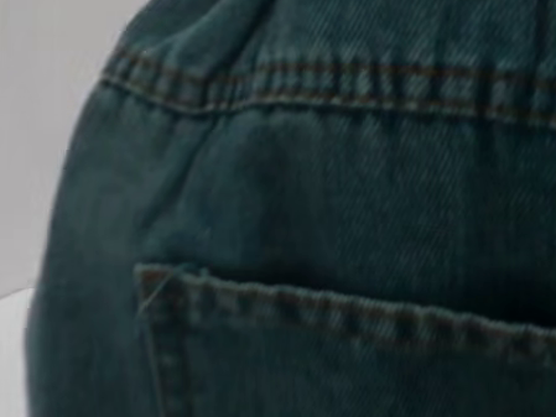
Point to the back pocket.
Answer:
[405,386]

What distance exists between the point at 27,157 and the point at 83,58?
76 millimetres

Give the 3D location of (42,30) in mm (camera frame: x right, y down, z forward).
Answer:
(-147, -112, 476)

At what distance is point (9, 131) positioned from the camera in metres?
0.480

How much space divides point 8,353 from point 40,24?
7.89 inches

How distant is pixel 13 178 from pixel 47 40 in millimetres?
92

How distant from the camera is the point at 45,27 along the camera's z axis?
0.477m

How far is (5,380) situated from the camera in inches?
15.99

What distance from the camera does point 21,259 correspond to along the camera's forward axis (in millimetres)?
519

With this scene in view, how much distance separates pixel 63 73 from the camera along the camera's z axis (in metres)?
0.500

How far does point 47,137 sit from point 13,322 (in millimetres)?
123

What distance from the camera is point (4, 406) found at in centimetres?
38.5

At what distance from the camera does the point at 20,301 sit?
0.493m

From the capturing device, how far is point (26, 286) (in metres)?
0.528

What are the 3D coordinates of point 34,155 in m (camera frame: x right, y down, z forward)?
(-0.160, -0.035, 0.502)
